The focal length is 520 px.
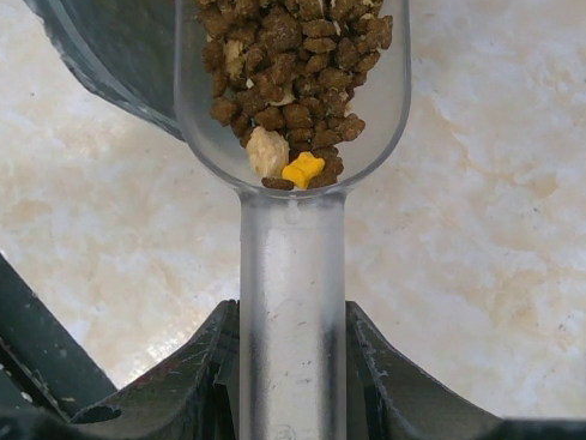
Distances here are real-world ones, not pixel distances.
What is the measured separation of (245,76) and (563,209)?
0.27 meters

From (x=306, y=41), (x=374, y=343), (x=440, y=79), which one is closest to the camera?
(x=374, y=343)

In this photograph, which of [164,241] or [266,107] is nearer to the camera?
[266,107]

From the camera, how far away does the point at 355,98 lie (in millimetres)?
126

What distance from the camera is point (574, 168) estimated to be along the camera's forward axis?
0.33m

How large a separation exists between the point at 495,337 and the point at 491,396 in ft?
0.12

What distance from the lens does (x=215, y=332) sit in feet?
0.37

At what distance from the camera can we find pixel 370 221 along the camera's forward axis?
32.1 centimetres

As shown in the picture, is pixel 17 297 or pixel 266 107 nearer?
pixel 266 107

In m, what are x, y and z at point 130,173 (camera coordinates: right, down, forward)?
(-0.101, -0.029, 0.326)

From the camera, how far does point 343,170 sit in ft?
0.40

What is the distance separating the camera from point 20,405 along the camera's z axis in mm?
303

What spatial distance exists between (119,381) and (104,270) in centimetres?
6.7

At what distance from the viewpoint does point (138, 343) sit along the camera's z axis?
0.31 meters

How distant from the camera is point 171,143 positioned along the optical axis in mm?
329

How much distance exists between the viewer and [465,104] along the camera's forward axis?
0.33 meters

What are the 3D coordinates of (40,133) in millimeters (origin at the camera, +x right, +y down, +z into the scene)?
(-159, -54, 331)

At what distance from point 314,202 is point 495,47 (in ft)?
0.91

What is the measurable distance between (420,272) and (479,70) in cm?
13.9

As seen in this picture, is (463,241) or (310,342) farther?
(463,241)

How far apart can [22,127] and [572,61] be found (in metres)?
0.36

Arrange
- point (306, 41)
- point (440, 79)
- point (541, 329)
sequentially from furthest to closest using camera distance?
point (440, 79), point (541, 329), point (306, 41)

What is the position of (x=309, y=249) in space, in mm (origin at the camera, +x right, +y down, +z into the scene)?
(4, 7, 117)
